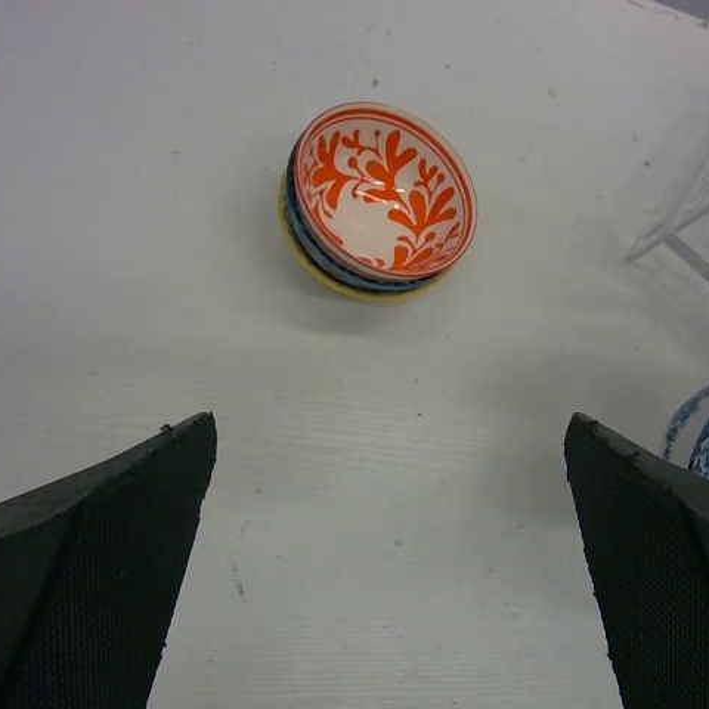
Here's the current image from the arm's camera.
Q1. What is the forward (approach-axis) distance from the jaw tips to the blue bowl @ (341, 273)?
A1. 183 millimeters

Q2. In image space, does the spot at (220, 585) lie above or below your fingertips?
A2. below

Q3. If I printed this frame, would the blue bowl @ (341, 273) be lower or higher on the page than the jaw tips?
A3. higher

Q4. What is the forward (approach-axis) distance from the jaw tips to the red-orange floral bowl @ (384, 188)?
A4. 262 millimeters

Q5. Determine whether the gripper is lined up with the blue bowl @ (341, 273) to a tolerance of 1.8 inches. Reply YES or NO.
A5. NO

